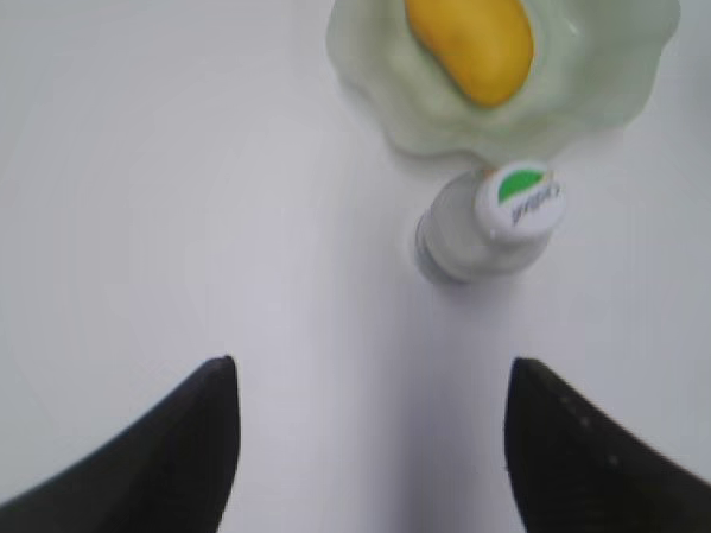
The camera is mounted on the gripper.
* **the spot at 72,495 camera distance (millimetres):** 72
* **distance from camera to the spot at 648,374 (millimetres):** 388
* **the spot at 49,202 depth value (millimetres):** 400
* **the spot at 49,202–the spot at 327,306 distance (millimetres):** 202
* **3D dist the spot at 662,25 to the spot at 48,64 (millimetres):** 404
